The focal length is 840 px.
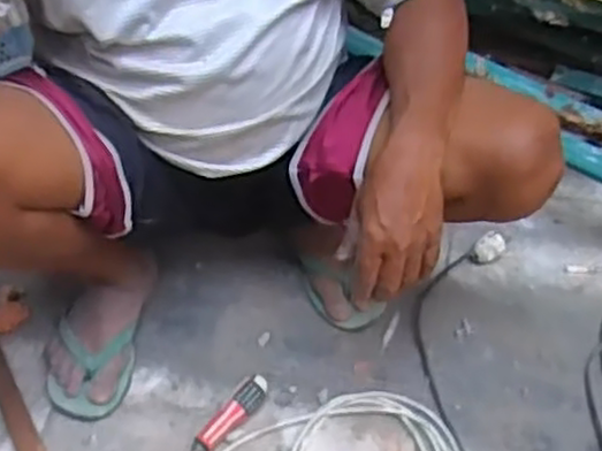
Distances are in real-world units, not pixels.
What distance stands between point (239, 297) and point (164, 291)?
0.342ft

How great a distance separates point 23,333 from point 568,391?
0.693 meters

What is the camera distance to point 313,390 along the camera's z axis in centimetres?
102.1

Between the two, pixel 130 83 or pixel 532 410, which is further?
pixel 532 410

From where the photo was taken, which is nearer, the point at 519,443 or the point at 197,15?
the point at 197,15

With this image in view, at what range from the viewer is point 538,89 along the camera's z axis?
1239 millimetres

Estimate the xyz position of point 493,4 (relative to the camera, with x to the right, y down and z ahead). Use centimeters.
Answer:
(31.1, -35.8, 137.9)

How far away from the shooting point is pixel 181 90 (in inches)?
34.53

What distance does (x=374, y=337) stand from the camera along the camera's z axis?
1079mm

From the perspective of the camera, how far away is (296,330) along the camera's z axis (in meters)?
1.091

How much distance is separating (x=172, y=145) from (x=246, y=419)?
13.17 inches

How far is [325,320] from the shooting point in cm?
109.8

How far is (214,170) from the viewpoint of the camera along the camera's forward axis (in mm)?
939

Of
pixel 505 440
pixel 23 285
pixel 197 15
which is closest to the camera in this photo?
pixel 197 15

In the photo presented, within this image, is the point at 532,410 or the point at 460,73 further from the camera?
the point at 532,410

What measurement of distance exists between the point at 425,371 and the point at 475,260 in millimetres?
205

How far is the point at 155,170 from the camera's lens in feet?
3.045

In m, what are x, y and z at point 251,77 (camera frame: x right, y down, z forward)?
(-0.053, -0.157, 0.903)

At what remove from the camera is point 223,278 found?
1.165 meters

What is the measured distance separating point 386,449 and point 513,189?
0.336 m

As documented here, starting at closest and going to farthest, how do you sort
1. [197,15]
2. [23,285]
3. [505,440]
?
[197,15]
[505,440]
[23,285]

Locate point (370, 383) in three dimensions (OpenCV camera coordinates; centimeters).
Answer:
(8.5, 19.4, 102.5)

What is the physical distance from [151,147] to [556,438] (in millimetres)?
572
